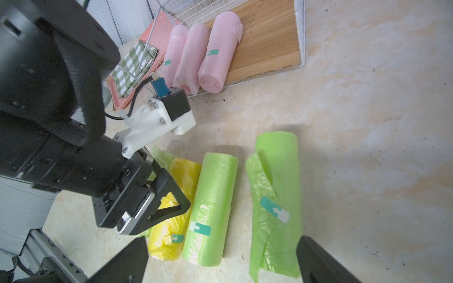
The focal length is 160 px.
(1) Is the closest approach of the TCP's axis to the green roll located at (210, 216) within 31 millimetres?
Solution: no
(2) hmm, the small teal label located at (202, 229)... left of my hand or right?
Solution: The side of the gripper that the small teal label located at (202, 229) is on is the left.
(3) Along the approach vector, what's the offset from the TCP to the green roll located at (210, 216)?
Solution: Moving straight along its axis, the tool tip reaches the level of the green roll located at (210, 216) after 3 inches.
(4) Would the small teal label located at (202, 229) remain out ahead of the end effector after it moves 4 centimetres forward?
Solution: yes
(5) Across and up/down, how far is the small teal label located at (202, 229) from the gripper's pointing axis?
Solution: The in-plane displacement from the gripper axis to the small teal label located at (202, 229) amounts to 1 inch left and 3 inches down.
